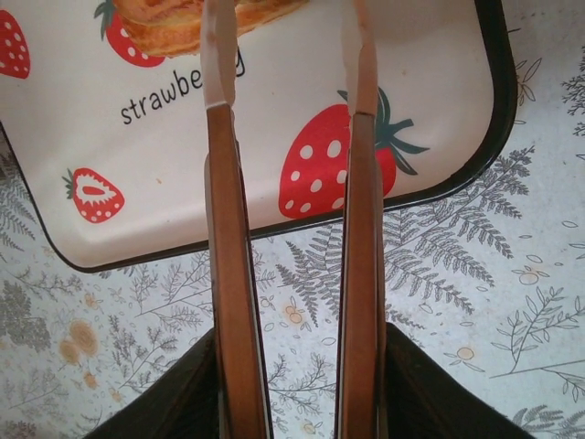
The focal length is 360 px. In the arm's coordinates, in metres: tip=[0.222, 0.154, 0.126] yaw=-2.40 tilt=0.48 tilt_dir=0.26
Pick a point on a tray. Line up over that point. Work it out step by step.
Tray: at (108, 146)
Going straight down, the gripper lands at: (301, 342)
Error right in the image ~ -0.209 m
Error up in the image ~ 0.047 m
Image right, in the arm's axes = (cos(yaw), sin(yaw)) = (cos(-2.40), sin(-2.40)) = (-0.737, -0.675)
Image up, in the arm's axes = (-sin(yaw), cos(yaw)) = (0.675, -0.737)
Move = error right * image right + error up * image up = -0.209 * (-0.737, -0.675) + 0.047 * (0.675, -0.737) = (0.186, 0.106) m
New position = tip + move = (0.222, 0.154) + (0.186, 0.106) = (0.408, 0.260) m
Distance to move = sqrt(0.186**2 + 0.106**2) = 0.214 m
Lined up to begin with (within 0.02 m)? 0.214 >= 0.02, so no
